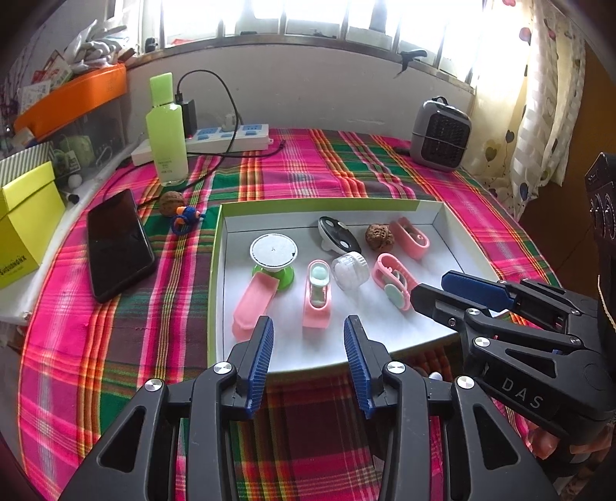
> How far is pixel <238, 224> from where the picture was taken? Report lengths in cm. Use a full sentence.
The camera depth at pixel <238, 224> is 21.2cm.
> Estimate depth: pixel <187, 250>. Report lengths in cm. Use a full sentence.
From the lens, pixel <187, 250> is about 20.0cm away.
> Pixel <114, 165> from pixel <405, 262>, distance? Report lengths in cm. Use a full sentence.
A string stretched from pixel <114, 165> to pixel <405, 262> would measure 53.5cm.
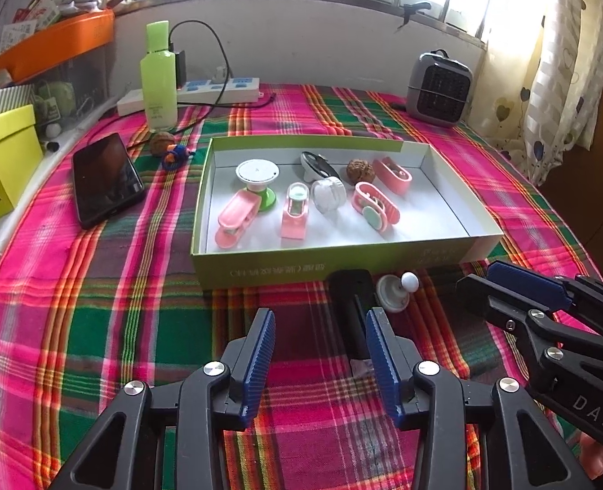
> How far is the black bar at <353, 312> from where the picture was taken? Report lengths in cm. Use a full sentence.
The camera depth at the black bar at <353, 312> is 15.1cm.
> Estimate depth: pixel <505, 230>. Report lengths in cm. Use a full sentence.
From the lens, pixel <505, 230> is about 25.0cm away.
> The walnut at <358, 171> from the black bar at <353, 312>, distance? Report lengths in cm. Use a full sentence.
A string stretched from the walnut at <358, 171> to the black bar at <353, 312> would measure 14.6cm.
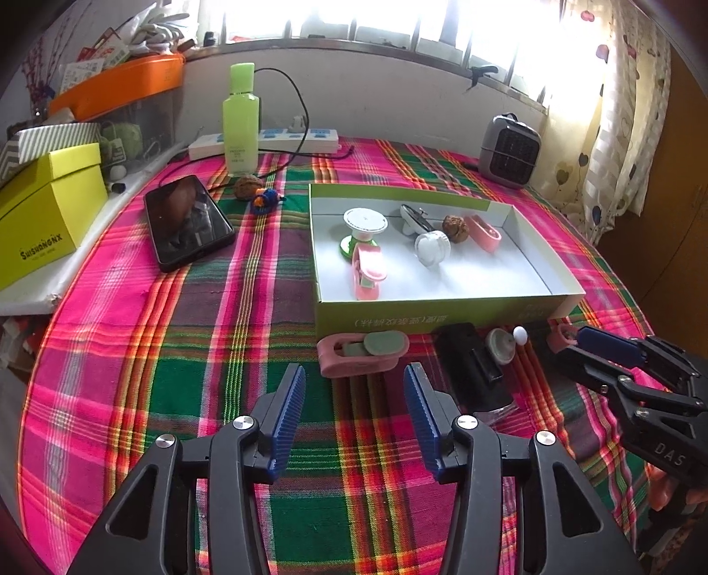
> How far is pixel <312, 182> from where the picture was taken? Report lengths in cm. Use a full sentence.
The camera depth at pixel <312, 182> is 30.8cm.
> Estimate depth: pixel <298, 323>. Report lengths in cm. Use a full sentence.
From the lens, pixel <298, 323> is about 17.2cm away.
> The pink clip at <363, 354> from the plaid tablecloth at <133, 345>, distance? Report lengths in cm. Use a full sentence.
A string stretched from the pink clip at <363, 354> to the plaid tablecloth at <133, 345> would measure 15.6cm.
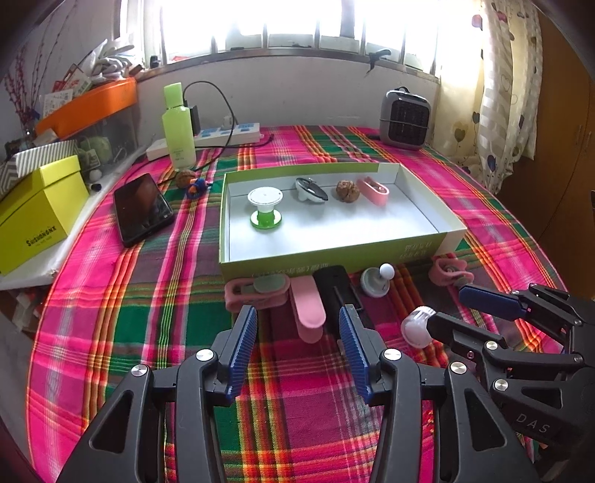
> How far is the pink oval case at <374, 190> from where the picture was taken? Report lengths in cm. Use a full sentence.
The camera depth at the pink oval case at <374, 190> is 26.1cm.
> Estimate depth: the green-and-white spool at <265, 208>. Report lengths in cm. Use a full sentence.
From the lens, the green-and-white spool at <265, 208> is about 22.0cm away.
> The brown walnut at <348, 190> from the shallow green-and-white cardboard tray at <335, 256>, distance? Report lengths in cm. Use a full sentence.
A string stretched from the brown walnut at <348, 190> to the shallow green-and-white cardboard tray at <335, 256> would measure 11.5cm.
